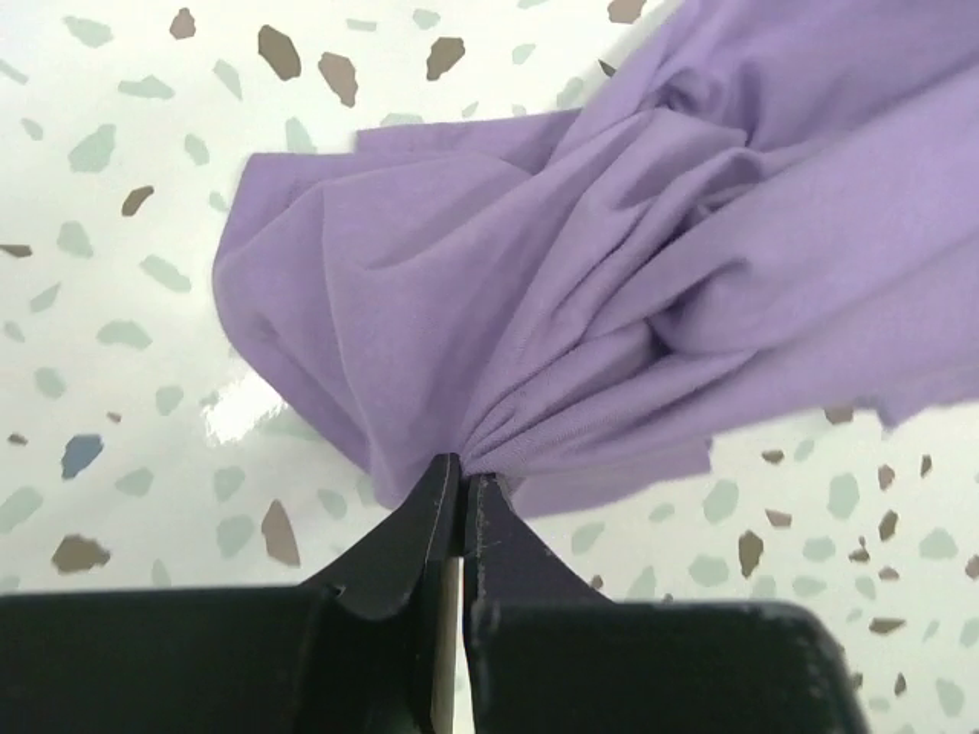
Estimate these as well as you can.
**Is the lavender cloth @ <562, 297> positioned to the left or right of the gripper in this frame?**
right

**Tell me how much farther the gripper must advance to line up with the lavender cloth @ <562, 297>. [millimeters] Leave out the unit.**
49

